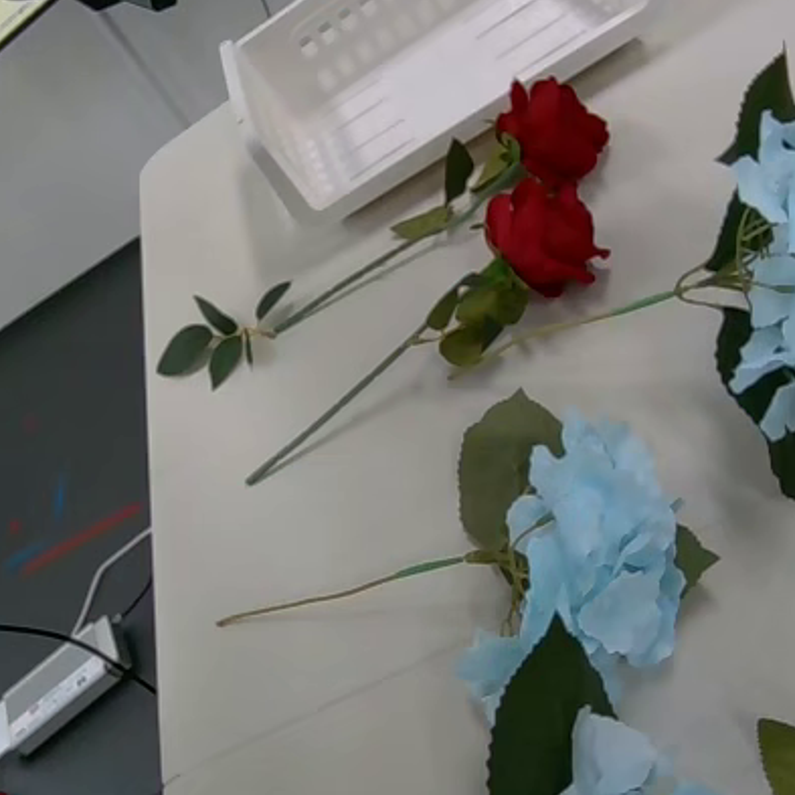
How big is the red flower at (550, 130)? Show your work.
Real size: about 8.6 cm
Edges: (512, 89), (589, 171)
Size in pixels = sqrt((589 - 512)^2 + (171 - 89)^2) = 112 px
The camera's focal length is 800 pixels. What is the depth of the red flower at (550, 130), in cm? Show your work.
Distance from the camera = focal length * real size / size in pixels = 800 * 8.6 / 112 = 61.4 cm
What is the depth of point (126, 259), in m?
2.774
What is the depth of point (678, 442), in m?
0.450
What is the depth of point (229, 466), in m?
0.640
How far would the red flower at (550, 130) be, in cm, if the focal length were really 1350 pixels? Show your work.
Distance from the camera = focal length * real size / size in pixels = 1350 * 8.6 / 112 = 103.7 cm
